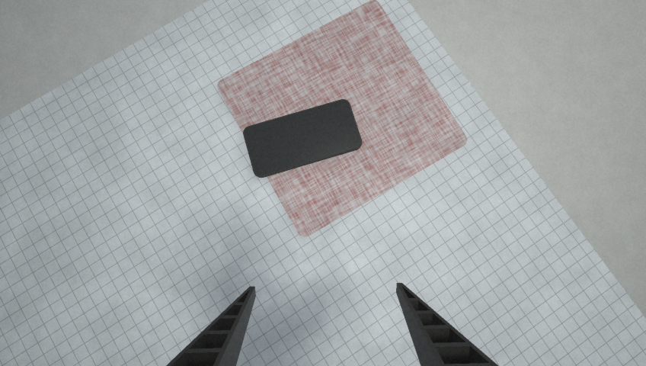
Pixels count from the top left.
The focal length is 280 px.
- How far away from the viewer does the surface at (330,139) sit? [m]
= 0.392
- What's the z-distance of the surface at (564,194) from the camera? [m]
= 1.008
- By what amount is the surface at (628,154) deeper than the phone @ (302,138)? [m]
= 0.633
- Let me know the depth of the surface at (370,62). [m]
= 0.415
- what is distance of the surface at (530,276) to the camera
[m]
= 0.380
